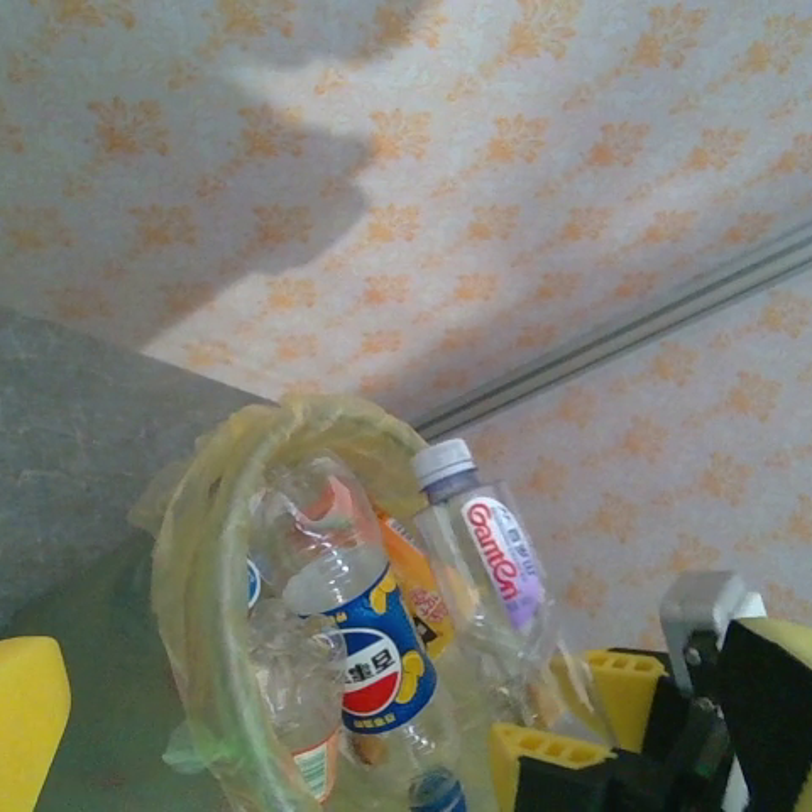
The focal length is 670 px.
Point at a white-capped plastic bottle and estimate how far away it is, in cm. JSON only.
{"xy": [481, 550], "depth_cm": 31.9}
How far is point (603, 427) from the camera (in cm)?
79.5
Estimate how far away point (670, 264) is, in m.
0.713
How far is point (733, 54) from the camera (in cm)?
48.5
